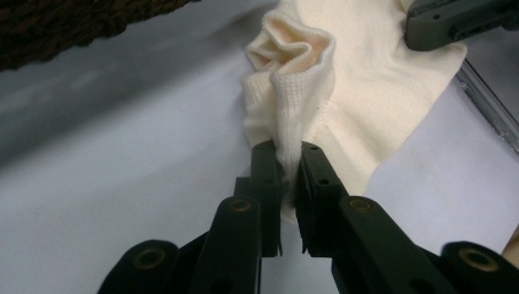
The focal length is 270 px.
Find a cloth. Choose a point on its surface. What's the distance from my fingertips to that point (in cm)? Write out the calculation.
Where the fingertips would meet: at (282, 164), depth ~ 11.4 cm
Cloth: at (343, 90), depth ~ 10.9 cm
Forward = object depth - fingertip depth = 10.9 - 11.4 = -0.5 cm
Right of the fingertips ~ 2.5 cm
Down from the fingertips ~ -3.1 cm
Distance = sqrt(forward**2 + right**2 + down**2) = sqrt((-0.5)**2 + 2.5**2 + (-3.1)**2) = 4.0 cm
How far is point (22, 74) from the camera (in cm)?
9.5
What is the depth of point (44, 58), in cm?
9.3
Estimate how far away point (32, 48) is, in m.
0.087
